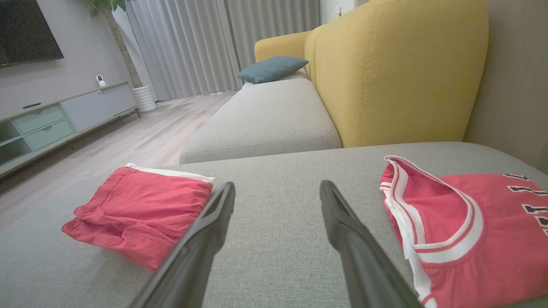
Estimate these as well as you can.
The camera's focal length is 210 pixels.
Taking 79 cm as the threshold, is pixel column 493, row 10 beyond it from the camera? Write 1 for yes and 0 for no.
0
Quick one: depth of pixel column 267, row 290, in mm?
223 mm
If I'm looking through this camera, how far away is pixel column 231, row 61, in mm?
3477 mm
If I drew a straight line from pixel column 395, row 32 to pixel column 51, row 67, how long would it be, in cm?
324.8 cm
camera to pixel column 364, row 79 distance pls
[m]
0.512 m
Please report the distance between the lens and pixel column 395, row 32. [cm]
44.5 cm
